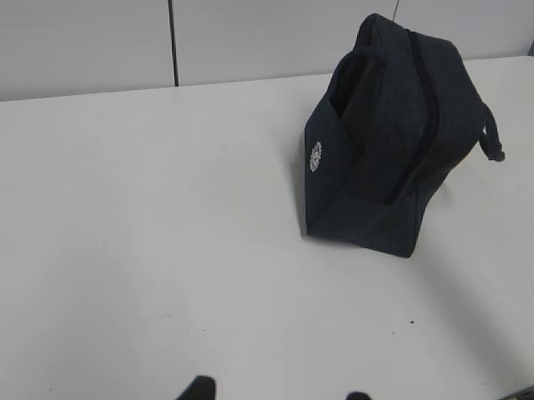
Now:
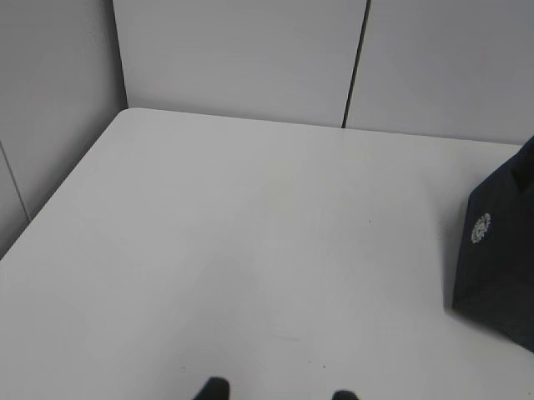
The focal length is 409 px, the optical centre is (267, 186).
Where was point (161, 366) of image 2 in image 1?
out of view
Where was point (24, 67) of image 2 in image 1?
out of view
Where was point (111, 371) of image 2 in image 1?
out of view
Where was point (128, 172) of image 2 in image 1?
out of view
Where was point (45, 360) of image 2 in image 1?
out of view
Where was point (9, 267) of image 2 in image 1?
out of view
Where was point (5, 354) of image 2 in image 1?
out of view
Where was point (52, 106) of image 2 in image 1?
out of view
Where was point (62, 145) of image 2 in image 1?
out of view
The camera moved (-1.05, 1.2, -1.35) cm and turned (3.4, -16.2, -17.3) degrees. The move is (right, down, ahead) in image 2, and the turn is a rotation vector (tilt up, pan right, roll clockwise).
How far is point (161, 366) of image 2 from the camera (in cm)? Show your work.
In image 1: out of view, so can't triangulate
Depth by eye ≈ 35.4 cm
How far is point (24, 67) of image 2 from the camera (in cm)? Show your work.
In image 1: out of view, so can't triangulate
Depth by eye ≈ 46.8 cm
